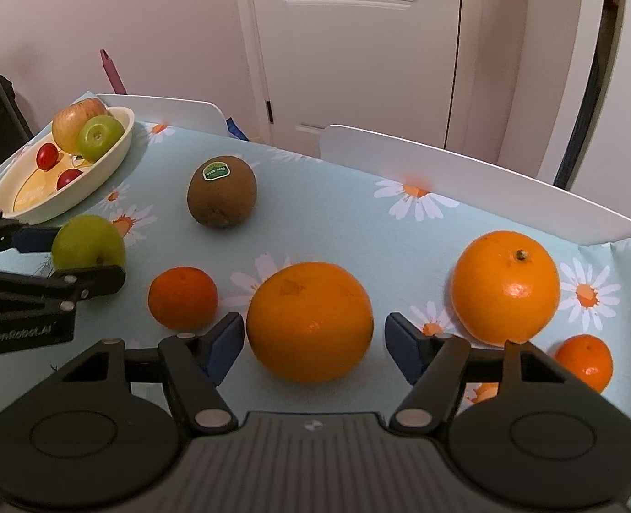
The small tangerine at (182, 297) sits 166 mm from the camera.
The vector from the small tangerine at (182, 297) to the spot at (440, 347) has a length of 127 mm.
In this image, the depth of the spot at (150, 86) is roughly 909 mm.
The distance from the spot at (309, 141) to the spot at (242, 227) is 1280 mm.
